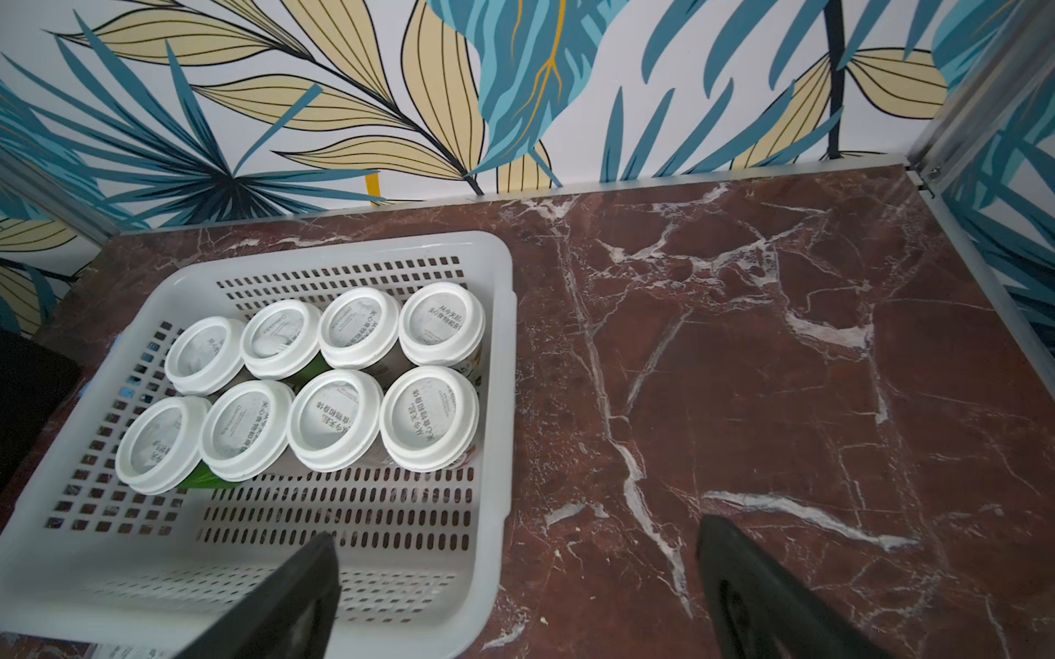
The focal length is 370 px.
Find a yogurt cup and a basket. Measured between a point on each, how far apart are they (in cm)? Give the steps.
Yogurt cup: pixel (360, 319), depth: about 32.6 cm
Basket: pixel (122, 566), depth: about 28.8 cm
Difference across the image: about 24.8 cm
Depth difference = 32.6 - 28.8 = 3.8 cm
Total distance = sqrt(difference across the image^2 + depth difference^2) = sqrt(24.8^2 + 3.8^2) = 25.1 cm
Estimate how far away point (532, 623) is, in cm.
26.2
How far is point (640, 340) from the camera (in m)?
0.354
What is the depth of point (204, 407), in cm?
30.6
